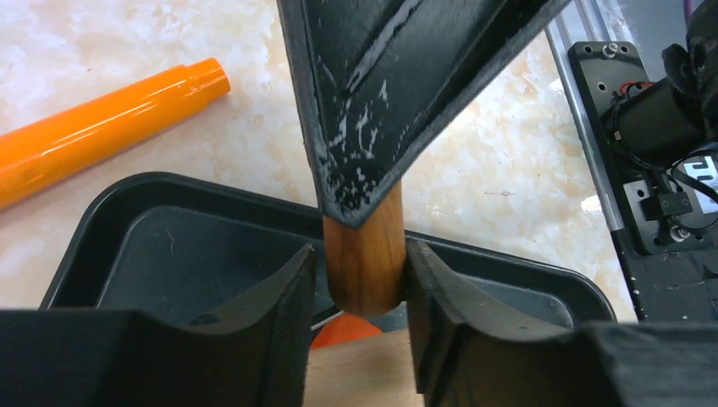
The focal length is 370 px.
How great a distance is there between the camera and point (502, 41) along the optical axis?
0.248 ft

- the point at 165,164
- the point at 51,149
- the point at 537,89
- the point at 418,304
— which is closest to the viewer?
the point at 418,304

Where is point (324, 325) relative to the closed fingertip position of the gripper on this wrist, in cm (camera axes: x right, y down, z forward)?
(-2.6, 5.8, 8.3)

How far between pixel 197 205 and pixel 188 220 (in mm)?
12

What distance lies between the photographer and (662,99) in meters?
0.268

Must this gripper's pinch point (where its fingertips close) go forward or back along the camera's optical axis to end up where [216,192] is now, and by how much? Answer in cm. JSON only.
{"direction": "forward", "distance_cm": 7.5}

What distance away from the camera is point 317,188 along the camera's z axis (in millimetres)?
95

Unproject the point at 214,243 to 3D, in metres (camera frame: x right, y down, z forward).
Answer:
(-0.097, 0.026, 0.236)

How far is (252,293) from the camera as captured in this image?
0.304ft

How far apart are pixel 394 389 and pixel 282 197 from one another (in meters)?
0.151

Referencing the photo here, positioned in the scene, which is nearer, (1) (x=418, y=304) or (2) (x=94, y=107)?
(1) (x=418, y=304)

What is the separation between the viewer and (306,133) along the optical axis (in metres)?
0.087

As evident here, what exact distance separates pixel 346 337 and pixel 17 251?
20.3cm

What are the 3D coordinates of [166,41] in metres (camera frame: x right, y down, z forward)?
(-0.150, -0.122, 0.273)

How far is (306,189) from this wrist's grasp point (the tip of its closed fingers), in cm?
12.1

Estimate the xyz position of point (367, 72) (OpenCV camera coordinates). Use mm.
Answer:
(0, -29, 81)

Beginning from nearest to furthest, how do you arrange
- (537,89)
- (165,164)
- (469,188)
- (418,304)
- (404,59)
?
(404,59), (418,304), (165,164), (469,188), (537,89)

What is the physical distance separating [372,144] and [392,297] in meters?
0.058

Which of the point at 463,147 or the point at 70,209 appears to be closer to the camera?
the point at 70,209

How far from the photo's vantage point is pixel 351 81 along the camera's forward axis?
0.269 ft

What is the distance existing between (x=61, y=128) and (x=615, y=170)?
1.310 ft

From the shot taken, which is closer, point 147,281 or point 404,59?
point 404,59

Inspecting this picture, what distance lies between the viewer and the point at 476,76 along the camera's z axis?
79mm

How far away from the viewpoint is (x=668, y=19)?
0.382 meters

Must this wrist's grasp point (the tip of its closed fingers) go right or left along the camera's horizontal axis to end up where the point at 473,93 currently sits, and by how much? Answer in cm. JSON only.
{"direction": "right", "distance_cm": 2.4}

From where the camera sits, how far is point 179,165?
24.7cm

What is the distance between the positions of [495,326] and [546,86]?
0.323 metres
